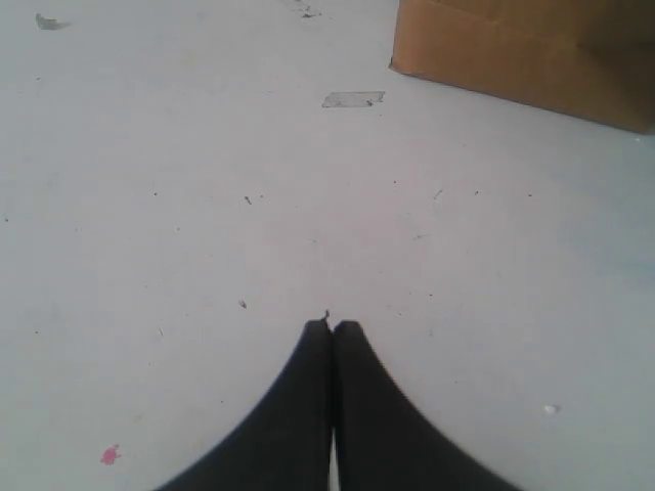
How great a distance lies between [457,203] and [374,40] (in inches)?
8.62

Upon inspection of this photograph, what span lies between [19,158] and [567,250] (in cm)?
34.2

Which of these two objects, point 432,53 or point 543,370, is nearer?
point 543,370

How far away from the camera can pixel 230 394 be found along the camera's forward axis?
0.224 metres

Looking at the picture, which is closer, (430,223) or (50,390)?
(50,390)

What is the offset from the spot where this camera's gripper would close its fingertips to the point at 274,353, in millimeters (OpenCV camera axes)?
(-26, 30, 120)

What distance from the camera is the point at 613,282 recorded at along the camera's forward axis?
0.945ft

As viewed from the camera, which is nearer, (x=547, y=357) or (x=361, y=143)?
(x=547, y=357)

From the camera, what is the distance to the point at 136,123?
355 millimetres

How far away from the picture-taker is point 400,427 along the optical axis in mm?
74

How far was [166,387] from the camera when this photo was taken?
0.735 feet

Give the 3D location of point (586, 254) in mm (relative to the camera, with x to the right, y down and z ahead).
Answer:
(155, 19, 302)

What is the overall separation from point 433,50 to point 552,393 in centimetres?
26.9

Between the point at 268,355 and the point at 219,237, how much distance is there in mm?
80

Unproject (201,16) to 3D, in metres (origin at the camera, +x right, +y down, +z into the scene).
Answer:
(-0.116, -0.192, 0.473)

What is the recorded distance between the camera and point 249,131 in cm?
35.9

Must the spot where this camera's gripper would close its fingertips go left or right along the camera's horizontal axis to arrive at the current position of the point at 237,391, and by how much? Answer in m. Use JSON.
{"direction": "left", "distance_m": 0.041}

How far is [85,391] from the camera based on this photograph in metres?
0.220

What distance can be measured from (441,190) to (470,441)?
0.161 m

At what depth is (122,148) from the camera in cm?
33.4

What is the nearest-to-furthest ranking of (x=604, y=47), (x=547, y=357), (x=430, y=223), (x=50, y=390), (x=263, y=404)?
(x=263, y=404), (x=50, y=390), (x=547, y=357), (x=430, y=223), (x=604, y=47)

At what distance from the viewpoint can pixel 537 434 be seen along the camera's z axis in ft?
0.734

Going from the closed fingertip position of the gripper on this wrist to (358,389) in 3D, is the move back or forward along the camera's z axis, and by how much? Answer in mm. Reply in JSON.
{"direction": "back", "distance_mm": 34}

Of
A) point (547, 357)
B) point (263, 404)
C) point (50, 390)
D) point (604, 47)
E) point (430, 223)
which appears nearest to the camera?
point (263, 404)

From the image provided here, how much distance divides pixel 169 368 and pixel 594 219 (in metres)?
0.268

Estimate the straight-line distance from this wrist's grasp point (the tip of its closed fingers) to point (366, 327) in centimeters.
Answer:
13.7

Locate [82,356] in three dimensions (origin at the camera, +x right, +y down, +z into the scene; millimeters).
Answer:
(-111, 61, 231)
